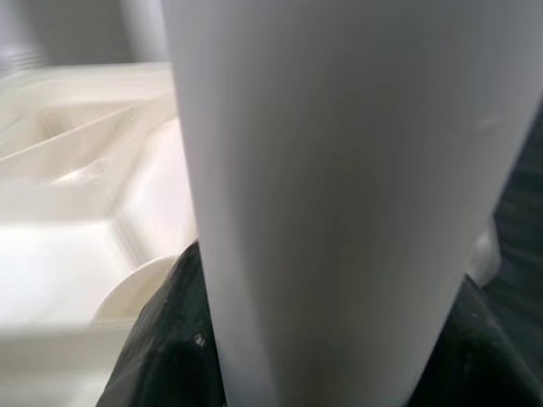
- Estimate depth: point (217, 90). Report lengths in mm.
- Roughly 49 millimetres
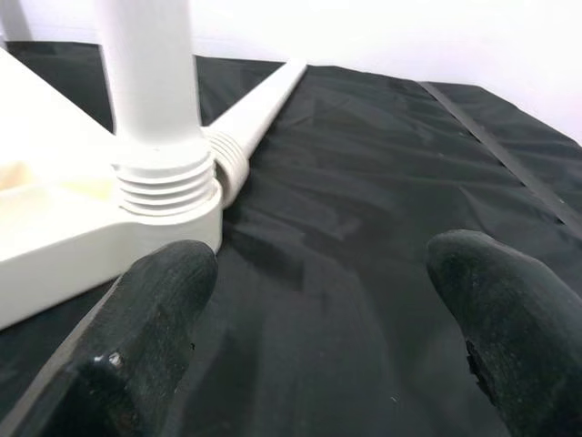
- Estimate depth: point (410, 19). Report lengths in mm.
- Roughly 535 millimetres
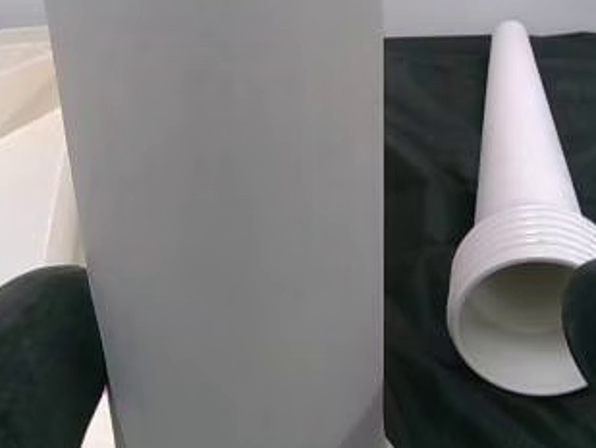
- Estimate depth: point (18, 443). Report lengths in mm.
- Roughly 68 millimetres
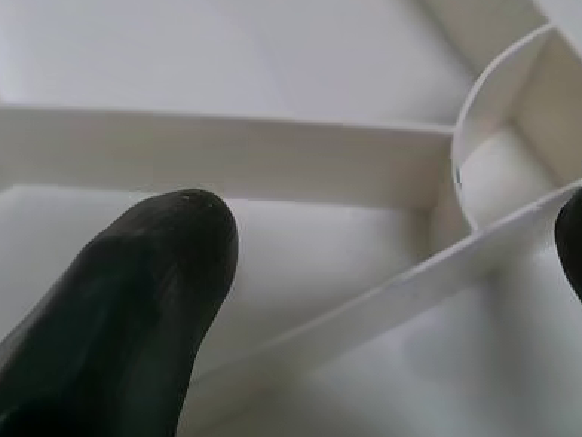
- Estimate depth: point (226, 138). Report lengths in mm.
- Roughly 116 millimetres
